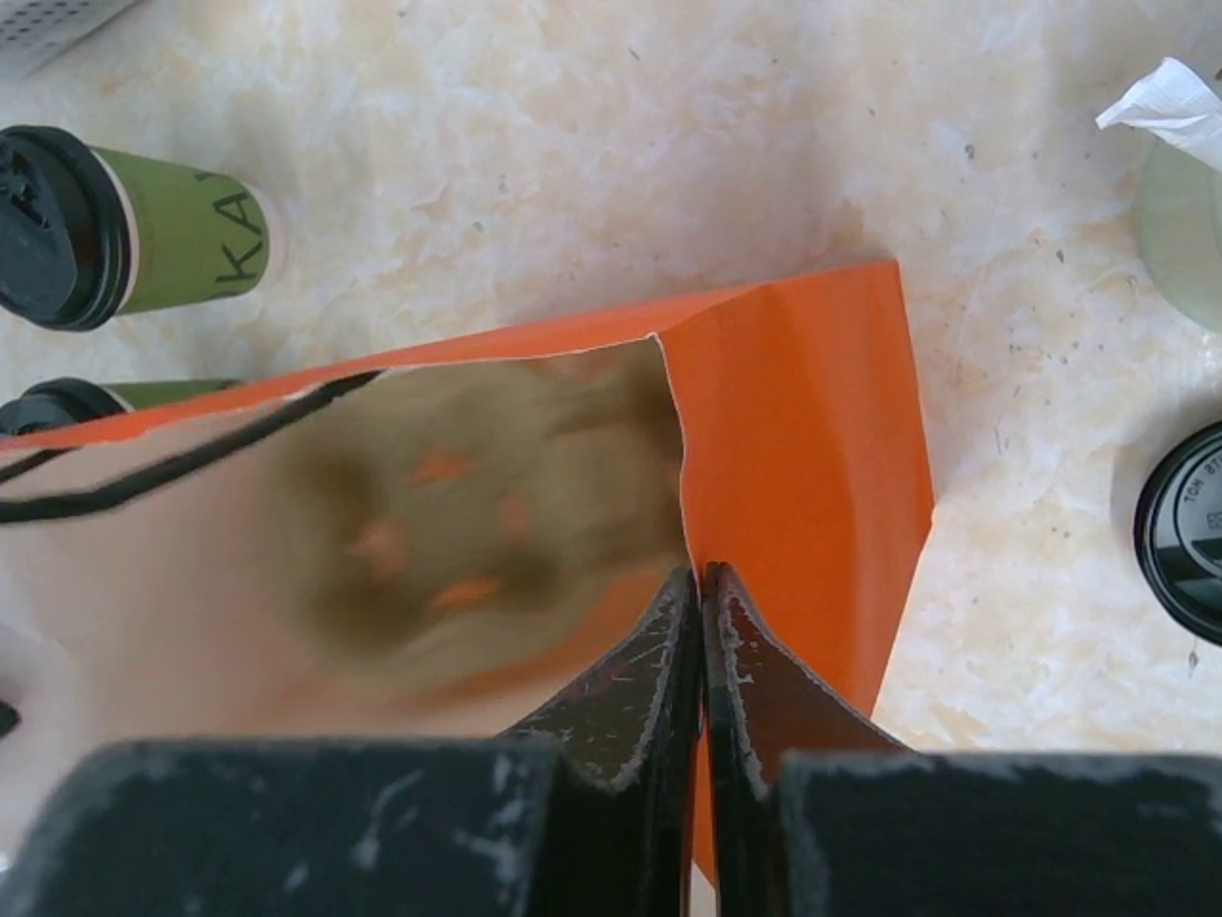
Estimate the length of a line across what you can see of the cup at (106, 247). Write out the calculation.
Physical span ≈ 8.3 cm
Edge pixels: (84, 328), (132, 155)
Span in the image = √((132 - 84)² + (328 - 155)²) = 180 px
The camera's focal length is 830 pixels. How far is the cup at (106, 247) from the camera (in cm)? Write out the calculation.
Distance = focal length · physical span / span in the image = 830 · 8.3 / 180 = 38.3 cm
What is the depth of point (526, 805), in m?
0.032
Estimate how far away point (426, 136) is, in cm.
42.0
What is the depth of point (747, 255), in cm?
37.9
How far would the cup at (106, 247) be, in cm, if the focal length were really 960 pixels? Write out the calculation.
Distance = focal length · physical span / span in the image = 960 · 8.3 / 180 = 44.3 cm
